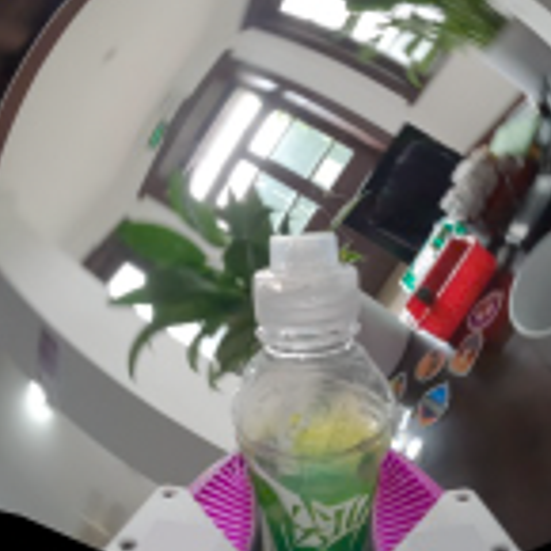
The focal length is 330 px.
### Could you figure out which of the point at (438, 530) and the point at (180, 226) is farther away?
The point at (180, 226).

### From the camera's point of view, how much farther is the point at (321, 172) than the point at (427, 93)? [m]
Roughly 0.87 m.

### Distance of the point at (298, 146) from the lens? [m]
Roughly 3.54 m.

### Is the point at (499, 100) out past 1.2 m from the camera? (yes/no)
Yes.

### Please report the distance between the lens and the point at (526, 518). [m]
Roughly 0.13 m.

